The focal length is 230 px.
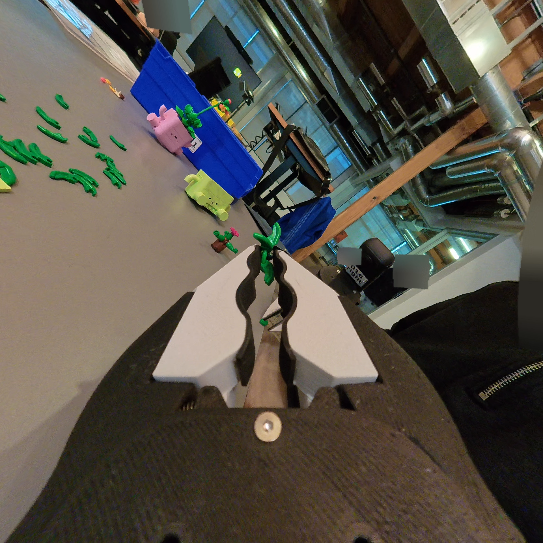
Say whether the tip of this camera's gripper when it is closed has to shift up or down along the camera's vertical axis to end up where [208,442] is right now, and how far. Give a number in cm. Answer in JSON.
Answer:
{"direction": "down", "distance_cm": 5.0}

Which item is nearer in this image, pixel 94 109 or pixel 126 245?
pixel 126 245

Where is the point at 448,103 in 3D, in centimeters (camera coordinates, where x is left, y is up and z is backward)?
(-181.7, 173.0, -234.1)

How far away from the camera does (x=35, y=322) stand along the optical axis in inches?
3.95

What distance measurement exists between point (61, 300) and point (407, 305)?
3.291m

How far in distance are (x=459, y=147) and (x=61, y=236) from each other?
3.444 meters

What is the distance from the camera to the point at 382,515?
39 millimetres

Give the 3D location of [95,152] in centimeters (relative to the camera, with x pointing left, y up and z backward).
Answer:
(16.9, 11.4, -21.9)

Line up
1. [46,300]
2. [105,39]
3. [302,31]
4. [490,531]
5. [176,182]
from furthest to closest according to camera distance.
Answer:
[302,31]
[105,39]
[176,182]
[46,300]
[490,531]

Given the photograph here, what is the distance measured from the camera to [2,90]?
0.560 feet

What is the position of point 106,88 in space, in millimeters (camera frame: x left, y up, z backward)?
(255, 284, -353)

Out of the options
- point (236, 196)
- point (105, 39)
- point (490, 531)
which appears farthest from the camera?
point (105, 39)

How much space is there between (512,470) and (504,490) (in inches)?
0.60

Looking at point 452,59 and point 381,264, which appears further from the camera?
point 452,59

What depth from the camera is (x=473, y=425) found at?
7.93 inches

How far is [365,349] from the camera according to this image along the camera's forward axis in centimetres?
7.2

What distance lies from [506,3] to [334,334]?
3336 mm

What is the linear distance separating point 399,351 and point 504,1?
10.718 ft

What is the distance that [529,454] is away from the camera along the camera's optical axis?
0.168 metres

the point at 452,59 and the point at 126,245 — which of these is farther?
the point at 452,59

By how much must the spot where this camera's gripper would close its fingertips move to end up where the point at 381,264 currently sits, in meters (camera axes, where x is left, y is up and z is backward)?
(-0.137, -0.005, -0.132)

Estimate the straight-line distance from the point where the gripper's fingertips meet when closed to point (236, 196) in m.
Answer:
0.394

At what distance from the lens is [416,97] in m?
3.444

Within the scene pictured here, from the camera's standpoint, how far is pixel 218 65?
5.899 ft

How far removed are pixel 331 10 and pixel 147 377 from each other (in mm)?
5590

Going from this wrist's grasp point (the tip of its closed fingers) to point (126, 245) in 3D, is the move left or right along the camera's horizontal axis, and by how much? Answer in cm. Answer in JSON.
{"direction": "left", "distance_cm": 11.2}

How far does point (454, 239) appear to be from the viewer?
12.258ft
